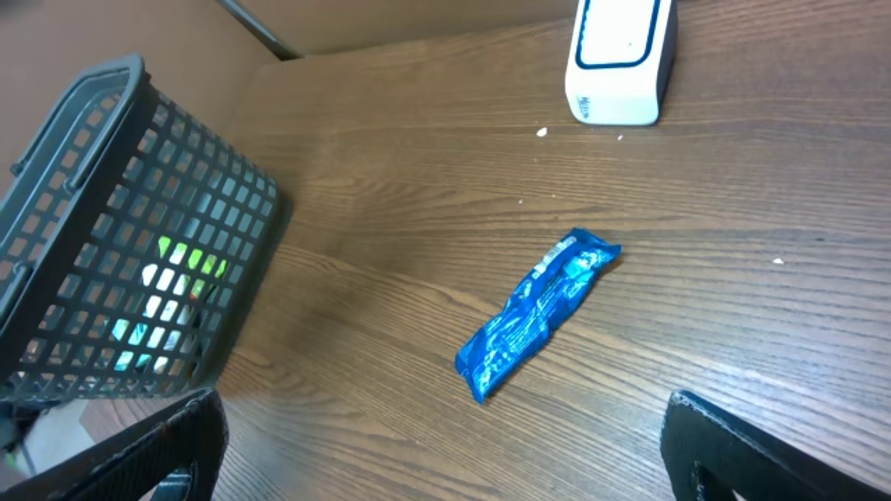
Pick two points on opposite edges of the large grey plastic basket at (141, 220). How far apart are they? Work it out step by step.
Actual size ~ 41.2 cm
Opposite edges: (142, 63), (142, 395)
Size in pixels = 395 - 63 = 332 px
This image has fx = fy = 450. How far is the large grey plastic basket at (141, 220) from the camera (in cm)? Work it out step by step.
Depth = focal length * actual size / size in pixels = 450 * 41.2 / 332 = 55.8 cm
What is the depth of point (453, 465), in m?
0.43
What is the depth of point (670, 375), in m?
0.36
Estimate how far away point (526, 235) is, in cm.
48.5
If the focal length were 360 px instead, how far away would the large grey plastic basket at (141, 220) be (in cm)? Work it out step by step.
Depth = focal length * actual size / size in pixels = 360 * 41.2 / 332 = 44.7 cm
